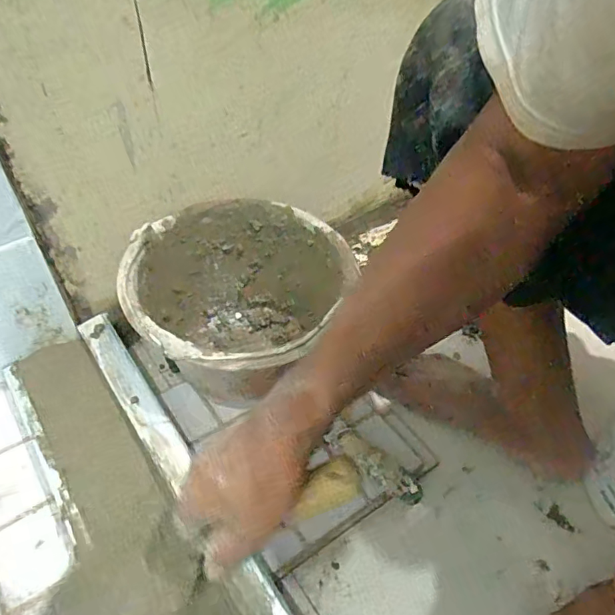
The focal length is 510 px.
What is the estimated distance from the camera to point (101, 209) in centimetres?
55.8

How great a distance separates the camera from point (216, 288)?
67.3 cm

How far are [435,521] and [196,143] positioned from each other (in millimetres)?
507

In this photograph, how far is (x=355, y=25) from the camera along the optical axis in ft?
2.00

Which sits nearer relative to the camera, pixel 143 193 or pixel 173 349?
pixel 173 349

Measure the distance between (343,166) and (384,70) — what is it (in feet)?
0.44

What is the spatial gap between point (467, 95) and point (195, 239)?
1.105 ft

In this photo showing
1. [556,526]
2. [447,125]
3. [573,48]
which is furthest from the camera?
[556,526]

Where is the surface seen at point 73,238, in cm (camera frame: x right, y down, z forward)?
(-25.9, -7.6, 55.4)

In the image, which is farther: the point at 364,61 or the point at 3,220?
the point at 364,61

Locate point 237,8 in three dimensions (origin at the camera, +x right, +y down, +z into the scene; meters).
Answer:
(-0.070, -0.295, 0.512)

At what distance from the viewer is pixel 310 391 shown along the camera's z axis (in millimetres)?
347

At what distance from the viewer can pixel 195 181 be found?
0.61 m

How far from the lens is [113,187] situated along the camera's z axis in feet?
1.81

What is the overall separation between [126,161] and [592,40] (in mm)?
445

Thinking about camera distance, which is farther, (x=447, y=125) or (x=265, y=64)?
(x=265, y=64)

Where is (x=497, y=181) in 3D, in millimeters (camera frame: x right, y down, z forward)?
(122, -81, 336)

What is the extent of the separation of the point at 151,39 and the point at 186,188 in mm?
171

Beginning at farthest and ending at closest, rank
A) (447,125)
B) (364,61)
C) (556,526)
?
1. (364,61)
2. (556,526)
3. (447,125)

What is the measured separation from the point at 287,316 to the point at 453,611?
0.39m

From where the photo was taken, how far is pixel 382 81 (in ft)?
2.29

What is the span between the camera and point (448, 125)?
457 millimetres

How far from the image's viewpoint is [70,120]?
0.48m
